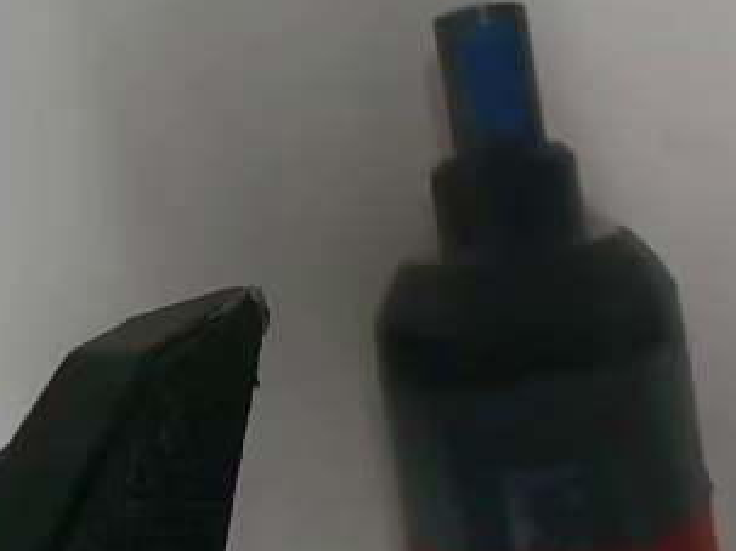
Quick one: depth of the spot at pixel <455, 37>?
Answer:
9.4 centimeters.
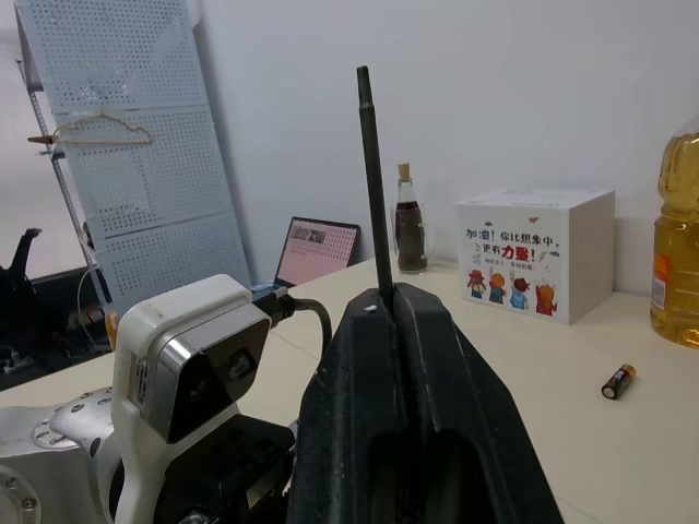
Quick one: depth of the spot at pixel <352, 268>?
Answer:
88.9 centimeters.
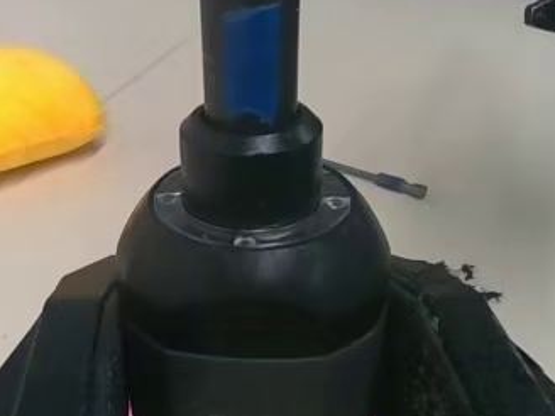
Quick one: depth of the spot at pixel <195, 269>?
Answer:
7.2 centimeters.
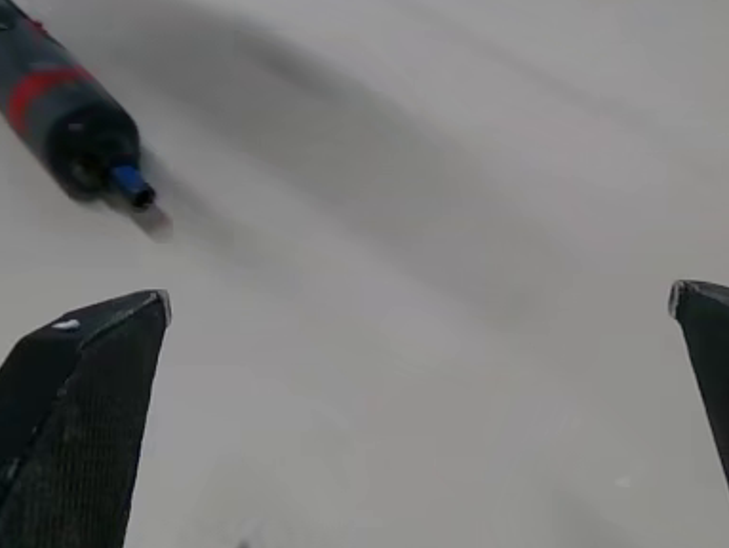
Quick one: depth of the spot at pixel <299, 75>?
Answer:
31.8 centimeters.
